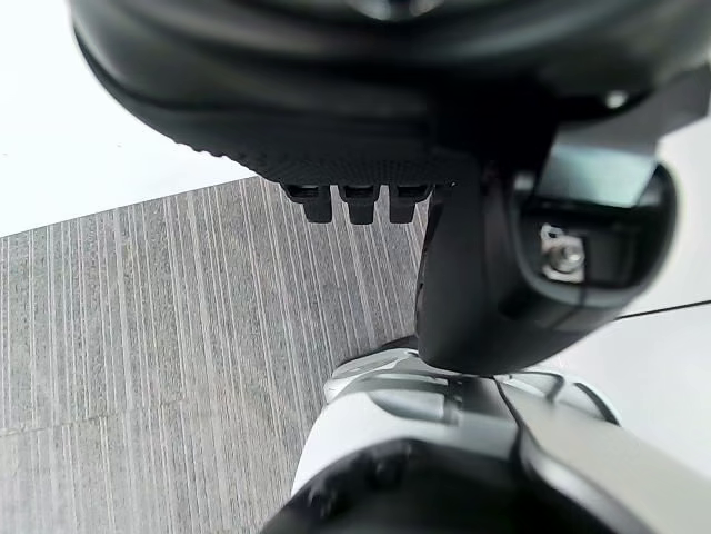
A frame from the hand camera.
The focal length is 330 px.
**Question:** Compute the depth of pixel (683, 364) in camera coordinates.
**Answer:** ~283 mm

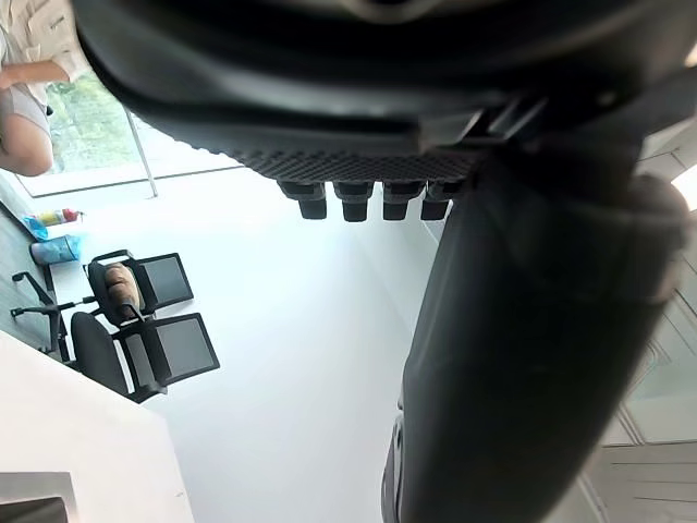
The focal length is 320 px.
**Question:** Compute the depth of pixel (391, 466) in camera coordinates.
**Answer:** ~90 mm

